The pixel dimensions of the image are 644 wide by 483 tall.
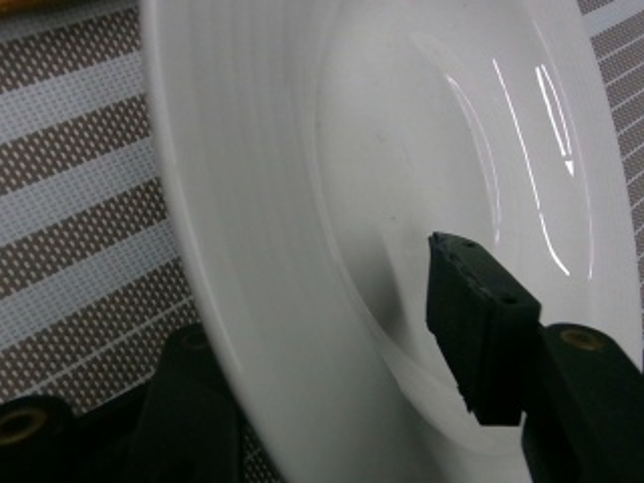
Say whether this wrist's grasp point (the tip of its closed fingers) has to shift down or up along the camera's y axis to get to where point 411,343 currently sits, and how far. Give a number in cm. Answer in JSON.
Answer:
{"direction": "down", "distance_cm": 2.4}

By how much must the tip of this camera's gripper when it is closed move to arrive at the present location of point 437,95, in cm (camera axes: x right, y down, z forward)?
(2.8, -5.4, 3.0)

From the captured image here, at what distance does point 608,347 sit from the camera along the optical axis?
0.067 metres

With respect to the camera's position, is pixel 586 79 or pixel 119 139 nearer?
pixel 119 139

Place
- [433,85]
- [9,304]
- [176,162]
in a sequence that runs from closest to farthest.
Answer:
[176,162] < [9,304] < [433,85]

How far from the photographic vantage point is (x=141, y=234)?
12.1 centimetres

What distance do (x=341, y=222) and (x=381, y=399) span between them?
2.12 inches

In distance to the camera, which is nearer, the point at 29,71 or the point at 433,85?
the point at 29,71

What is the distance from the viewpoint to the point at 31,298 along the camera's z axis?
0.355 ft

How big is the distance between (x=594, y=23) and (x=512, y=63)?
0.098 metres

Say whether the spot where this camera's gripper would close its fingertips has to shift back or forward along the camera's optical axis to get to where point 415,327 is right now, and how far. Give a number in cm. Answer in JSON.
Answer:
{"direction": "forward", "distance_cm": 1.9}

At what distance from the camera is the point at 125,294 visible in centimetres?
11.8

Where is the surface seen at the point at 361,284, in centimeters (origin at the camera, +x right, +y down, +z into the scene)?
(1.0, 1.2, 11.7)

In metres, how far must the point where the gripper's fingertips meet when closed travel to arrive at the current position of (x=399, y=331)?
0.027

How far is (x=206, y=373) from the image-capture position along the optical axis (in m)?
0.063

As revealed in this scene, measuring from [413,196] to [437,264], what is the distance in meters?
0.050

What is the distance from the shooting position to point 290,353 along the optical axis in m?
0.061

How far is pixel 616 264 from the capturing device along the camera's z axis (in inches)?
6.71

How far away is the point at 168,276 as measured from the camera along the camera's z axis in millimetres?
124

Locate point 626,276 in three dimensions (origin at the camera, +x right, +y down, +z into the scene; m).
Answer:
(0.120, 0.014, 0.171)

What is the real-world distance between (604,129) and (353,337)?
157mm

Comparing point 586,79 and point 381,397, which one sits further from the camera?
point 586,79

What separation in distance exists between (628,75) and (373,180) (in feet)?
0.634

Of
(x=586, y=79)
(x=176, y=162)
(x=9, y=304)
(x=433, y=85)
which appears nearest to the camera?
(x=176, y=162)

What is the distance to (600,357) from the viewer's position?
64 millimetres

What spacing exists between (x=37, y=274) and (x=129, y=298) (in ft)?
0.074

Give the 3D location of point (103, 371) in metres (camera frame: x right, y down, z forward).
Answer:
(-0.057, 0.034, 0.114)
